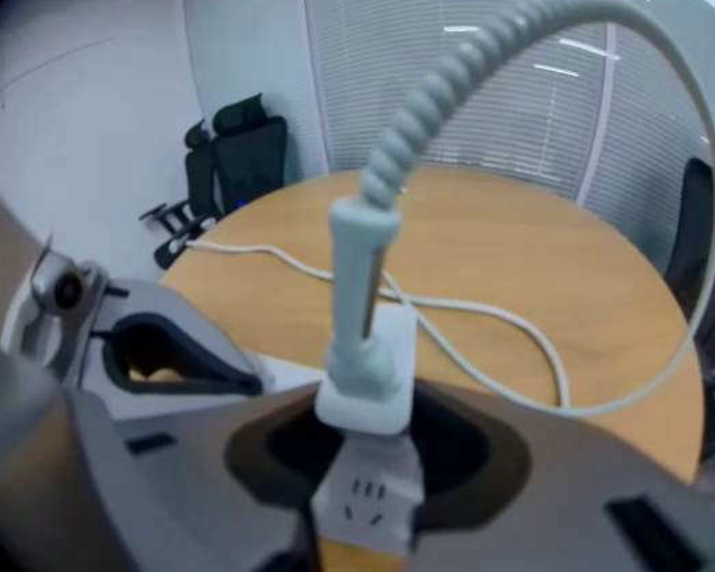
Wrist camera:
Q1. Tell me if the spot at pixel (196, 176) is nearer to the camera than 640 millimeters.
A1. no

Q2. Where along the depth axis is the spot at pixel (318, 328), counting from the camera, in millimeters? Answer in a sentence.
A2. The distance from the camera to the spot at pixel (318, 328) is 190 millimeters.

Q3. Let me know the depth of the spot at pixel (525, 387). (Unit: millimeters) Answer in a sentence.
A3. Measured from the camera, the spot at pixel (525, 387) is 119 millimeters away.

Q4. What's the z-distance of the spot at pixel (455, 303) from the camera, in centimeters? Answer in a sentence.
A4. The estimated depth of the spot at pixel (455, 303) from the camera is 18.5 centimeters.

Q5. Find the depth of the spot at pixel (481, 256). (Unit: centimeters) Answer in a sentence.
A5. The spot at pixel (481, 256) has a depth from the camera of 24.0 centimeters.

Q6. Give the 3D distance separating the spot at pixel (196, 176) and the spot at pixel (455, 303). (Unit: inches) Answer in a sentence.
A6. As the crow flies, the spot at pixel (196, 176) to the spot at pixel (455, 303) is 69.6 inches.

